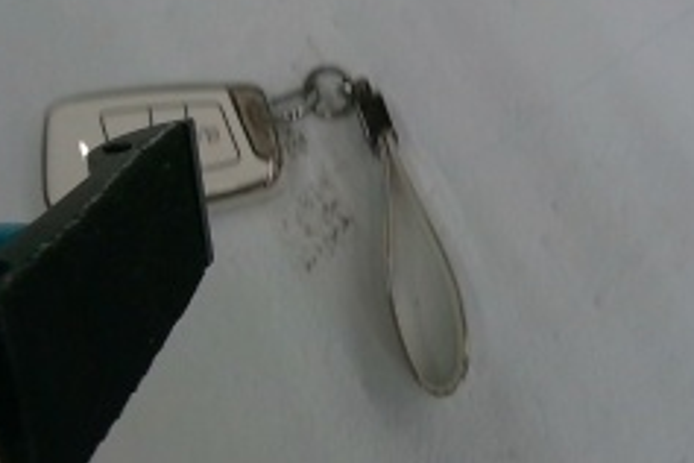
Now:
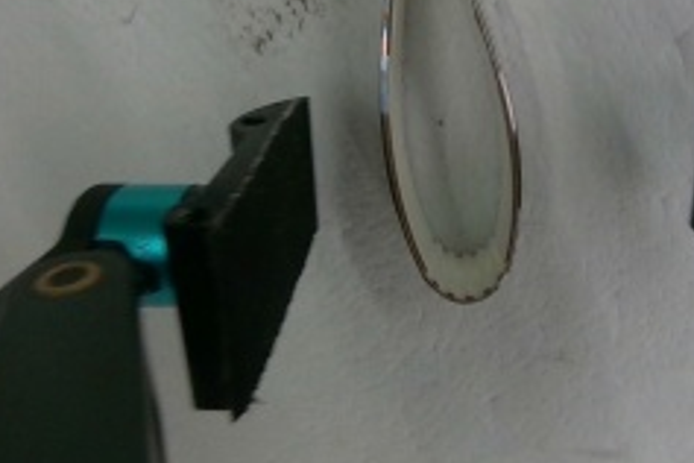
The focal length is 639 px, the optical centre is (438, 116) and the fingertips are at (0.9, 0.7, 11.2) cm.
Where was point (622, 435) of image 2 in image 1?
out of view
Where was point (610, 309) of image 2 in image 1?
[537, 414]
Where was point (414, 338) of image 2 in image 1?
[414, 451]
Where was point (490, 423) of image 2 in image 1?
out of view
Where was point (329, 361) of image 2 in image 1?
out of view
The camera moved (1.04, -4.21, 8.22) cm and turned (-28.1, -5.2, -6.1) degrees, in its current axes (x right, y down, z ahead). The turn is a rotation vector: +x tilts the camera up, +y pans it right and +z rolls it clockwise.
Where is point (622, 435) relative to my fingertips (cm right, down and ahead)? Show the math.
In image 1: out of view, so can't triangulate
Estimated depth ≈ 12.2 cm
Right of the camera = (x - centre x) × depth / focal length = (622 - 438) × 12.2 / 639 = 3.5 cm
Down from the camera = (y - centre y) × depth / focal length = (435 - 116) × 12.2 / 639 = 6.1 cm
Offset = (right, down, depth) - fingertips = (3.5, 6.1, 12.2) - (0.9, 0.7, 11.2) = (2.6, 5.4, 1.0) cm
Would the fingertips close on that exact spot? no
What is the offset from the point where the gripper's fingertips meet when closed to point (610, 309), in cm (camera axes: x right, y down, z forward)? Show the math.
In image 1: (537, 414)
Lens distortion: small
Without the rotation = (537, 414) rotated by (28.1, 5.2, 6.1) degrees = (572, 94)
Parallax in y = 94 - 309 = -215 px
Pixels from centre = 94 - 116 = -22 px
Depth = (focal length × move down - pixels from centre × move ahead) / parallax = (639 × (-4.21) - (-22) × 8.22) / (-215) = (-2690.19 - (-180.84)) / (-215) = -2509.35 / (-215) = 11.7 cm
Right of the camera = (x - centre x) × depth / focal length = (610 - 438) × 11.7 / 639 = 3.1 cm
Down from the camera = (y - centre y) × depth / focal length = (309 - 116) × 11.7 / 639 = 3.5 cm
Offset = (right, down, depth) - fingertips = (3.1, 3.5, 11.7) - (0.9, 0.7, 11.2) = (2.2, 2.8, 0.5) cm
Would the fingertips close on that exact spot? no
